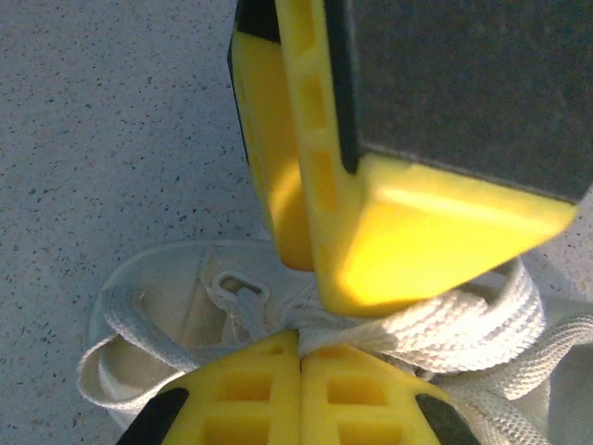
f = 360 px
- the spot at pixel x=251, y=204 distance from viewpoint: 21 cm
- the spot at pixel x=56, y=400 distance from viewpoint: 17 cm
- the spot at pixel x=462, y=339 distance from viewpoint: 7 cm
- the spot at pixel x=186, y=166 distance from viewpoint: 22 cm
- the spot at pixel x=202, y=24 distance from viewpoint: 28 cm
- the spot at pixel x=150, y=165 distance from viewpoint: 23 cm
